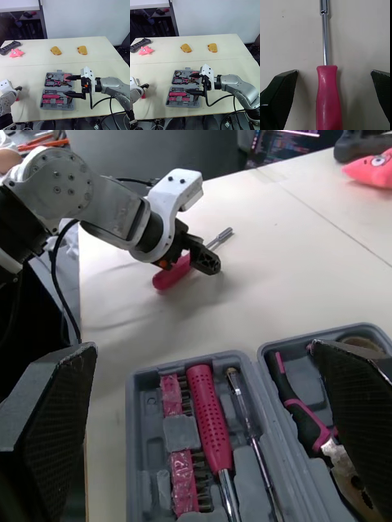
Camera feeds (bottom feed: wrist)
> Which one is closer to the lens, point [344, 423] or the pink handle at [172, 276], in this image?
Closer: point [344, 423]
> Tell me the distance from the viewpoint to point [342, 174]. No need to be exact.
It's about 60 cm away.
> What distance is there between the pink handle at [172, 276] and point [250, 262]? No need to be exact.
They're about 11 cm apart.
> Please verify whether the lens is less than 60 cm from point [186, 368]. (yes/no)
Yes
